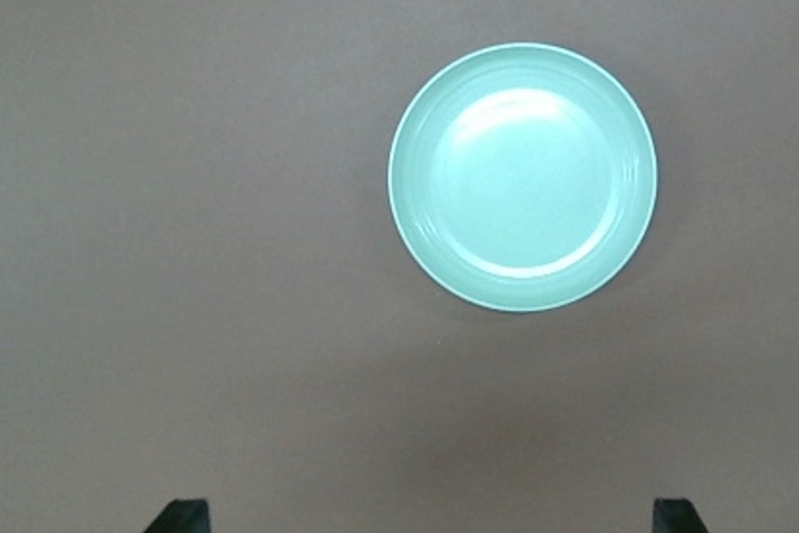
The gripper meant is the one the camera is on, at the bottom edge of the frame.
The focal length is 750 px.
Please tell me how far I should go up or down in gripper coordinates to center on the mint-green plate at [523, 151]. up 0.088 m
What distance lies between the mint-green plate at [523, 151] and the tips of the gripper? 0.422 m
